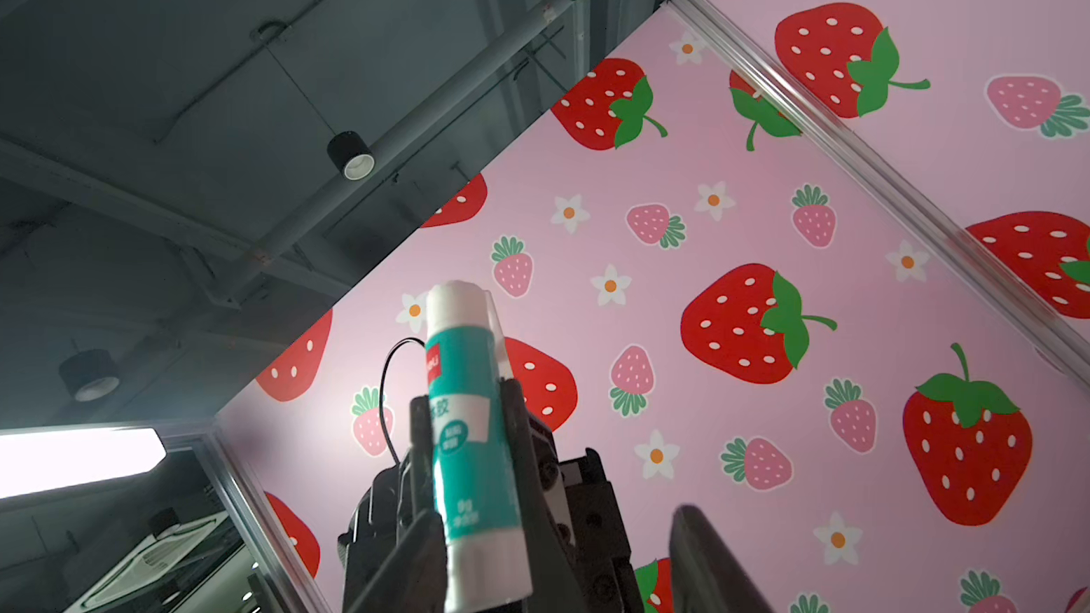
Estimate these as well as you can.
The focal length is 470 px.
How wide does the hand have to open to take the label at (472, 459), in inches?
0.7 inches
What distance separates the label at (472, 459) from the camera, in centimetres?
10.7 centimetres
